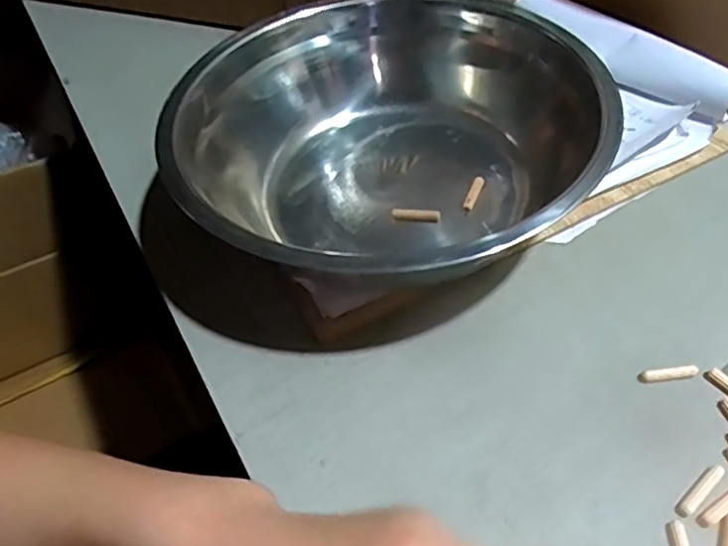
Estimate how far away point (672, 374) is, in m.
0.318
